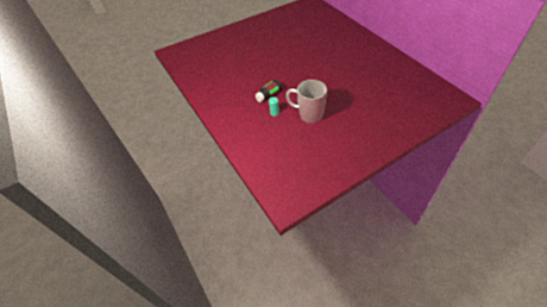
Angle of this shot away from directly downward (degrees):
39°
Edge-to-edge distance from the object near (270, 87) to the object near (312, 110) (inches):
3 inches
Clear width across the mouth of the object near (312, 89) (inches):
3 inches
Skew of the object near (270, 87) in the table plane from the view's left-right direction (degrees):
43°
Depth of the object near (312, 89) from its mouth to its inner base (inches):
4 inches
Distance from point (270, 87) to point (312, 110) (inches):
8 inches
